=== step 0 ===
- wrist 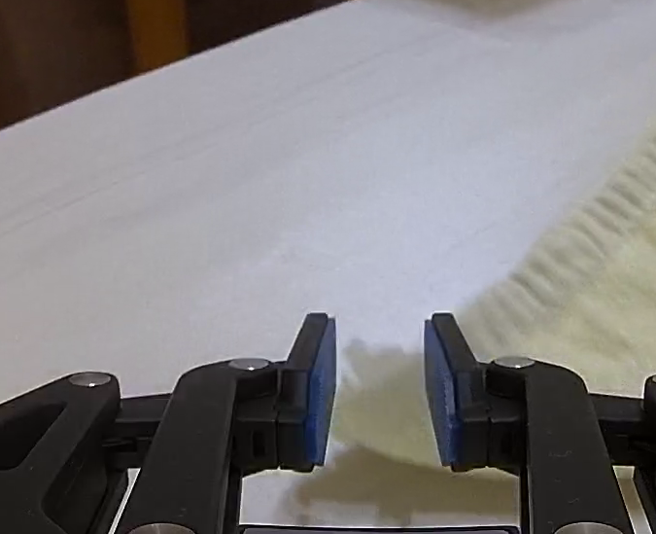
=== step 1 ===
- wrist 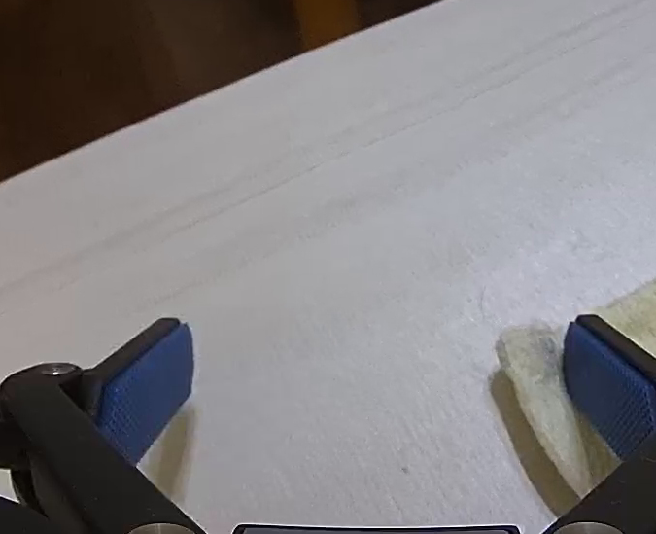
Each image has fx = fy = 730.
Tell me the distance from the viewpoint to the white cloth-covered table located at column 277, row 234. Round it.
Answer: 0.20 m.
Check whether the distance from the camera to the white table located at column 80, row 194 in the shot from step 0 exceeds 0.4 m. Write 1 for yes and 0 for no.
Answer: 0
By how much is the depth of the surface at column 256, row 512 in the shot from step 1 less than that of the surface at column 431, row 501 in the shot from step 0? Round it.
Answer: 0.04 m.
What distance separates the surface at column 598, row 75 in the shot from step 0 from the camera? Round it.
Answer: 0.31 m.
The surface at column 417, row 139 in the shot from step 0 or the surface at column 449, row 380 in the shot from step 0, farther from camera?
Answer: The surface at column 417, row 139 in the shot from step 0.
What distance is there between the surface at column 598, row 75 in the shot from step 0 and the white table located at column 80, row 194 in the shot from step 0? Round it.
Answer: 0.23 m.
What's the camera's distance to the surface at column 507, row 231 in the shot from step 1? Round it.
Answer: 0.19 m.
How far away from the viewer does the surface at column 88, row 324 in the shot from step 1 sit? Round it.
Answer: 0.19 m.
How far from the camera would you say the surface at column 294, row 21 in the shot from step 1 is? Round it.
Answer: 1.39 m.
